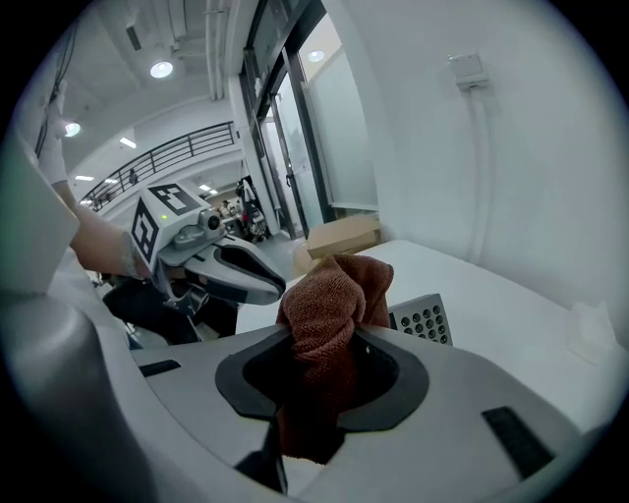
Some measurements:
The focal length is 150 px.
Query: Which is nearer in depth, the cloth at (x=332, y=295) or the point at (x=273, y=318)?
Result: The cloth at (x=332, y=295)
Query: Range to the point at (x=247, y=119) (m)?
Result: 2.70 m
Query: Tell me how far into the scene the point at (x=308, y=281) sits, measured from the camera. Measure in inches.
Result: 4 in
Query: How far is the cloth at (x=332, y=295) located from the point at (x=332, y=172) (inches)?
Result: 55 in
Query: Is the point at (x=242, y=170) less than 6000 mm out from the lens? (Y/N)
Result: Y
